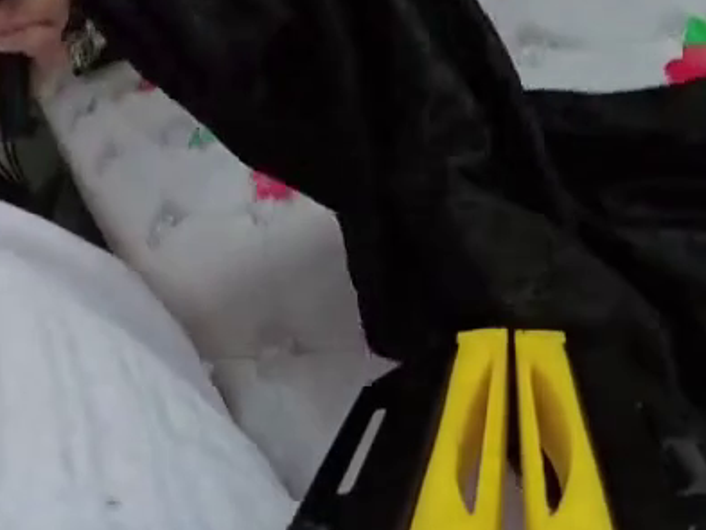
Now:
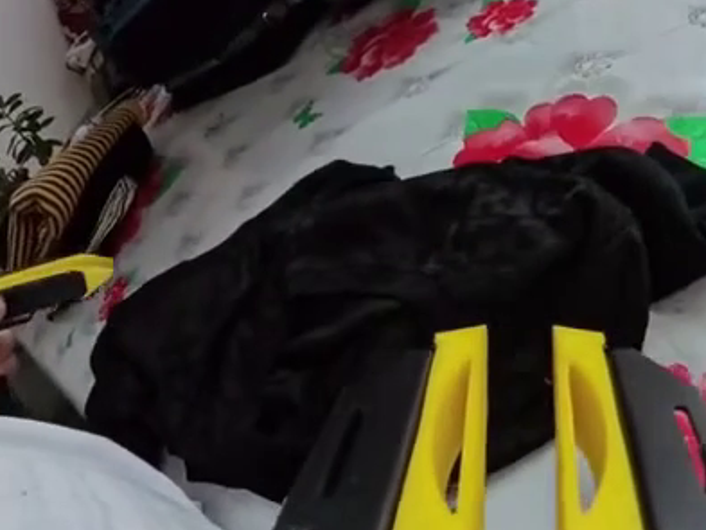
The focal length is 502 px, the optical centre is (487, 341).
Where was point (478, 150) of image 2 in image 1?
[697, 66]
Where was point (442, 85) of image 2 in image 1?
out of view
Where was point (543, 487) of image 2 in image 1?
hidden
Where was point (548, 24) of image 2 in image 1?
out of view
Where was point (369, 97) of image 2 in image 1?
out of view
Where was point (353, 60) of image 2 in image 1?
out of view
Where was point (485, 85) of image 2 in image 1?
out of view
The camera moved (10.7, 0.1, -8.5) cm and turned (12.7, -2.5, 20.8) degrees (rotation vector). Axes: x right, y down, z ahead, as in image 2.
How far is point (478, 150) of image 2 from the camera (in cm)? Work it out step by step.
Match in image 1: (697, 66)
Lens distortion: too large to triangulate
Depth ~ 43.3 cm
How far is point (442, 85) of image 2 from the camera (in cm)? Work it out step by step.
Match in image 1: out of view, so can't triangulate
Depth ~ 49.7 cm
